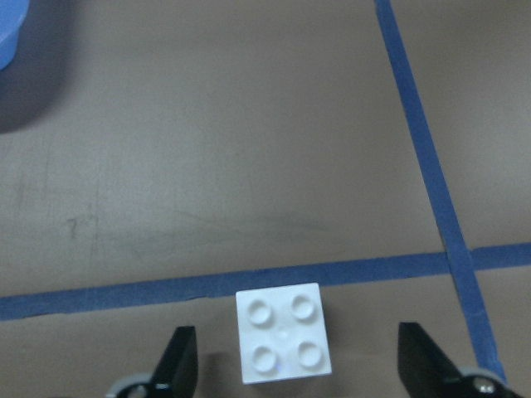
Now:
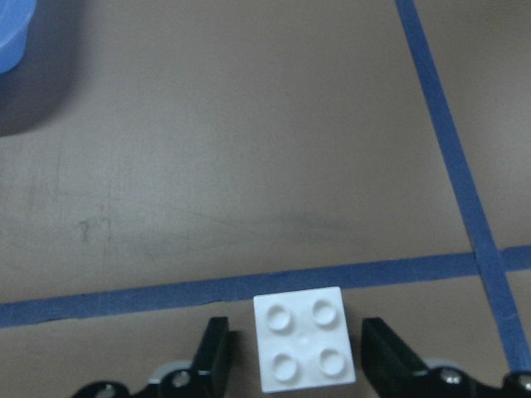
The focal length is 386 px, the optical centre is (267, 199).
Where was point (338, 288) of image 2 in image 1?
[316, 285]
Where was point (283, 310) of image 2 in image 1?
[264, 305]
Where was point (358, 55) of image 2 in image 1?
[341, 63]
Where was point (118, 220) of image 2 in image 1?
[105, 218]
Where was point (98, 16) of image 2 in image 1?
[89, 20]
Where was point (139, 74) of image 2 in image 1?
[129, 76]
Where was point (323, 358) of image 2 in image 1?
[301, 351]
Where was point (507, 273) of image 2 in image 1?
[476, 272]
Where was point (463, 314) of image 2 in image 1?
[434, 310]
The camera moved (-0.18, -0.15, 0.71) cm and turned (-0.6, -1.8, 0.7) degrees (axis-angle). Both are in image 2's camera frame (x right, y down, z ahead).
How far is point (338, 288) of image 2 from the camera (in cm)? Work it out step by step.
Match in image 1: (316, 285)
Lens distortion: small
Without the rotation = (316, 285) rotated by (0.6, 1.8, -0.7) degrees = (329, 280)
Disparity in x = 329 - 338 = -9 px, too small to triangulate
Estimated depth ≈ 14.0 cm
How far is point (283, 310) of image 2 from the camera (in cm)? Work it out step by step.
Match in image 1: (264, 305)
Lens distortion: small
Without the rotation = (264, 305) rotated by (0.6, 1.8, -0.7) degrees = (277, 301)
Disparity in y = 301 - 310 = -9 px, too small to triangulate
Estimated depth ≈ 13.7 cm
